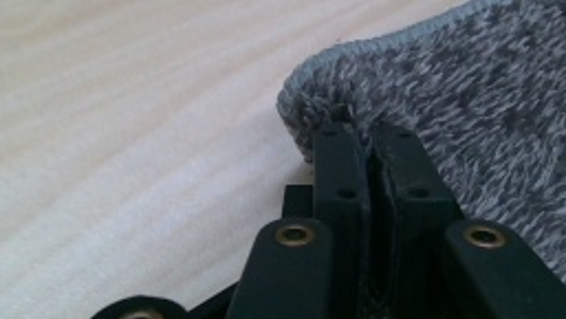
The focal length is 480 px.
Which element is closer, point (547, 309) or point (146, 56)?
point (547, 309)

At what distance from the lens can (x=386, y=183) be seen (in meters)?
0.085

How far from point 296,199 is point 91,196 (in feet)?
0.214

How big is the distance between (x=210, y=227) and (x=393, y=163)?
0.188 feet

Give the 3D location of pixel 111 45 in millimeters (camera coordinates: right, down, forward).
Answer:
(-54, -36, 154)

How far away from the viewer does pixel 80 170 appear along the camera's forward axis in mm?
134

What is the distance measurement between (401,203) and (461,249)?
0.48 inches

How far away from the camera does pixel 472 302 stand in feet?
0.199

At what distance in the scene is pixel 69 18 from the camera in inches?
6.29

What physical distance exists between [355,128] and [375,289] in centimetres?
3.5

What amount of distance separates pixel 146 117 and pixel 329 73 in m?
0.064

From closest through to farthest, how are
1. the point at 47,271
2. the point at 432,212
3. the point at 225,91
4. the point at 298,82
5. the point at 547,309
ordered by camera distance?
the point at 547,309 → the point at 432,212 → the point at 298,82 → the point at 47,271 → the point at 225,91

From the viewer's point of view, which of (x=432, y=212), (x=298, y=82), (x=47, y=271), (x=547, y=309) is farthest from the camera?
(x=47, y=271)

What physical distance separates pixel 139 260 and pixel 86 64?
66 millimetres

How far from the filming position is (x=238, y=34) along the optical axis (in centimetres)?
15.6

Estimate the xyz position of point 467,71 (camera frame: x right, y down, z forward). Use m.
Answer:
(0.048, -0.023, 0.120)

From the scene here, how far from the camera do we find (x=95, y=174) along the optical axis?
0.435ft

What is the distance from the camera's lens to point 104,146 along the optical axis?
0.137 meters

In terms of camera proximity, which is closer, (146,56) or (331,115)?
(331,115)

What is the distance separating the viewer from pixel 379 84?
0.110 meters

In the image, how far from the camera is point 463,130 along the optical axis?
120 mm

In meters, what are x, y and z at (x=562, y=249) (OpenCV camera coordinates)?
(0.063, 0.020, 0.103)

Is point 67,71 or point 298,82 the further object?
point 67,71
